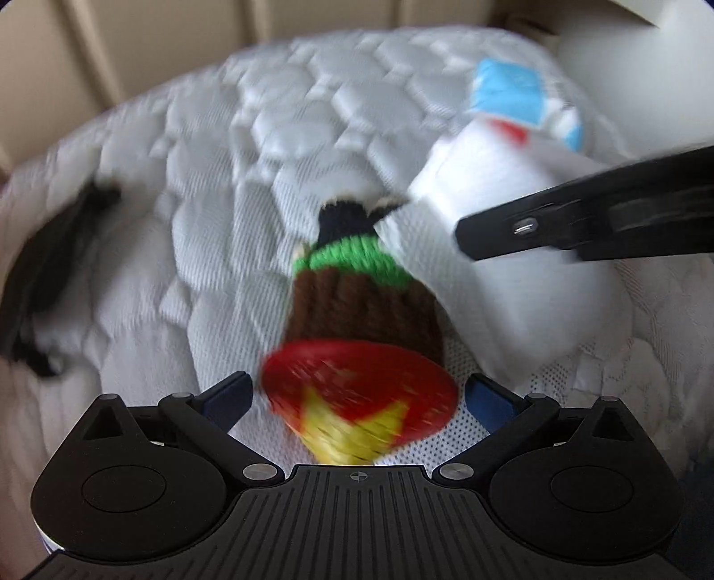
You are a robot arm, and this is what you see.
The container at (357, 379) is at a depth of 0.10 meters.
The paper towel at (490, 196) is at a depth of 0.12 meters.
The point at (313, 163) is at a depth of 0.20 meters.
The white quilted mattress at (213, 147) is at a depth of 0.20 meters.
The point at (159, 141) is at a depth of 0.21 meters.
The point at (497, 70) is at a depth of 0.19 meters.
